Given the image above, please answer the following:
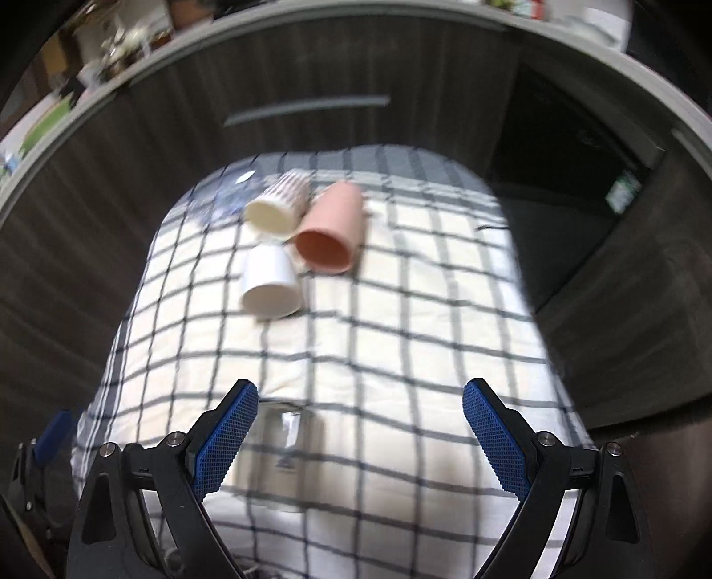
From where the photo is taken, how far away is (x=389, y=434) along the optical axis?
24.9 cm

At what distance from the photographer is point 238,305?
12.79 inches

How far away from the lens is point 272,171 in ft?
1.48

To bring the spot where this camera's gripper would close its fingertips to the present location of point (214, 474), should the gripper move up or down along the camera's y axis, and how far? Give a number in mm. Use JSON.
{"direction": "down", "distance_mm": 18}

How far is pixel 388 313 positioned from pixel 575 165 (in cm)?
57.1

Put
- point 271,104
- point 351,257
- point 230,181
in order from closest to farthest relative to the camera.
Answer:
point 351,257 → point 230,181 → point 271,104

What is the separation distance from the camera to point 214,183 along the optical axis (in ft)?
1.14

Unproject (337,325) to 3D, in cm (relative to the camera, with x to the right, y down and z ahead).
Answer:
(-2.6, 2.1, 30.7)

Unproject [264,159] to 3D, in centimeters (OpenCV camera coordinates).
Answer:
(-19.5, -30.0, 47.5)

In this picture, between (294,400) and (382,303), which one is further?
(382,303)

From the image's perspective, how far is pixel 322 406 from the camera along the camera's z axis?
0.26 meters

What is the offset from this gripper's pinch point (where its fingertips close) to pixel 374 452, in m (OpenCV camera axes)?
(0.013, 0.105, 0.112)

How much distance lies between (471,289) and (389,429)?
190mm

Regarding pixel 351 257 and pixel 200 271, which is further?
pixel 200 271

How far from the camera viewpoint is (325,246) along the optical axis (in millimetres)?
329

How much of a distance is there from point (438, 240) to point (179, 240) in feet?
1.38

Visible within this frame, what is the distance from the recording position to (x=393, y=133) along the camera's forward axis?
0.84m

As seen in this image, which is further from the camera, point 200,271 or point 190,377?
point 200,271

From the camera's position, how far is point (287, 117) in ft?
2.56

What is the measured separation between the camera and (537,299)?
0.67 meters

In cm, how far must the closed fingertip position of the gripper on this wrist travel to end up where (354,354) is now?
16.1

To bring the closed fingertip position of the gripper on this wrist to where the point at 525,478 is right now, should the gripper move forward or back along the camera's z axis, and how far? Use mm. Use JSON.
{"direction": "back", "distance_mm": 72}

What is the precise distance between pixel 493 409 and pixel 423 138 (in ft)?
3.38

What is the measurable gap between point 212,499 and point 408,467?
0.22m

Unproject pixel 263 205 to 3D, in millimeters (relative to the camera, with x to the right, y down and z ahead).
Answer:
(-123, -129, 318)

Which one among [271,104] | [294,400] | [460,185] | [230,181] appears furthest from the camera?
[271,104]

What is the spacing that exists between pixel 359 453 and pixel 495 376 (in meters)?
0.17
